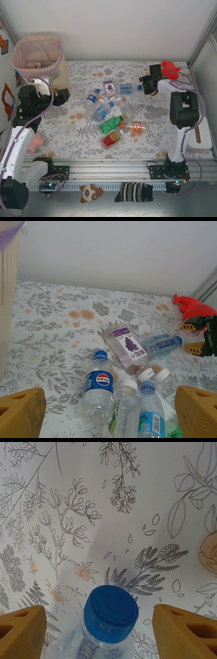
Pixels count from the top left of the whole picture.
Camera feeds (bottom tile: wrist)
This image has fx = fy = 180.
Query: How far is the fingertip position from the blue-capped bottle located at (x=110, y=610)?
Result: approx. 11 mm
